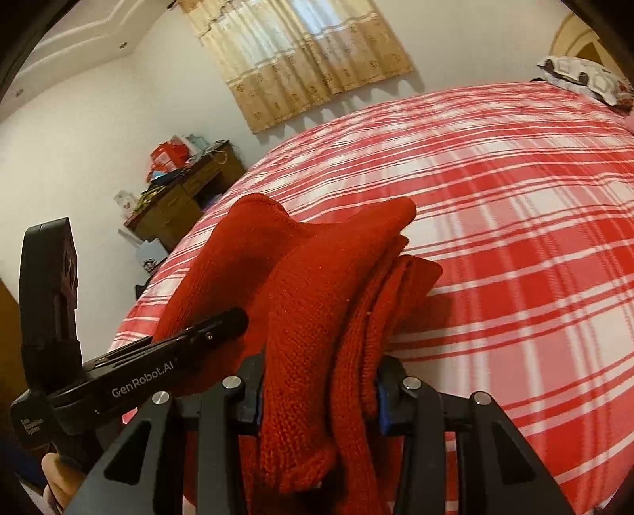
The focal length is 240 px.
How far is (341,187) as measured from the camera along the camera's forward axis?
1.162 feet

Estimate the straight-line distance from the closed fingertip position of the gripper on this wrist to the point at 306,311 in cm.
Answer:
4.5

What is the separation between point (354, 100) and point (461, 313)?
2046mm

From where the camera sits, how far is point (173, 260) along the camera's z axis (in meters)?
0.509

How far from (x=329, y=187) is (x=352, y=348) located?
33.1 cm

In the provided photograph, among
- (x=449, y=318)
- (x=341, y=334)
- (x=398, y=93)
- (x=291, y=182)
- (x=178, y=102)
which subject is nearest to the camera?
(x=341, y=334)

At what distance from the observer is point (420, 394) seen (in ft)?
0.230

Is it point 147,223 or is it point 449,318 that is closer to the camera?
point 449,318

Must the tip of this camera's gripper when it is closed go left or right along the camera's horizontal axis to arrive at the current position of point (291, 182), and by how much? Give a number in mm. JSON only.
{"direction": "left", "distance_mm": 60}

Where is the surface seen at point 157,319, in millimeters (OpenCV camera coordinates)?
(-271, 80, 341)

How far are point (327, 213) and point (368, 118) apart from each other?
60.6cm

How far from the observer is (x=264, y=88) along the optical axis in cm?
160.0

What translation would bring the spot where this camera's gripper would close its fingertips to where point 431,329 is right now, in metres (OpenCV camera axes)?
(0.069, -0.001, 0.010)

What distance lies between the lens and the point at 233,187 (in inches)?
29.57

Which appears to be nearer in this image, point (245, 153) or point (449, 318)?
point (449, 318)

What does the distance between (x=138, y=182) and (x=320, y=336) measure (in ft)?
7.939

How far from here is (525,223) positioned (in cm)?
15.2

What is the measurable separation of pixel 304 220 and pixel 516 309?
272mm

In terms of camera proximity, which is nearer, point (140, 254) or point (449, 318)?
point (449, 318)

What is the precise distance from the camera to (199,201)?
1.847m

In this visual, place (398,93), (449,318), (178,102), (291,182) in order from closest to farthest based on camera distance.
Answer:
(449,318), (291,182), (398,93), (178,102)

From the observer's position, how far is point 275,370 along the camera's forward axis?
78 millimetres

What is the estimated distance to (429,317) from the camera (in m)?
0.146

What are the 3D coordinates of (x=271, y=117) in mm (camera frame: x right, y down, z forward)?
(-411, -1347, 1793)

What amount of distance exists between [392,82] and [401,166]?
1.764 metres

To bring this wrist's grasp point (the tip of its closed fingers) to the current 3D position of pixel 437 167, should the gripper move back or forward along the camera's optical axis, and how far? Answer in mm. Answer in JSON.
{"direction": "forward", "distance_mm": 151}

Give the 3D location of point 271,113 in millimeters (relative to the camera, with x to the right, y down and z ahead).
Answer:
(-412, -1368, 1771)
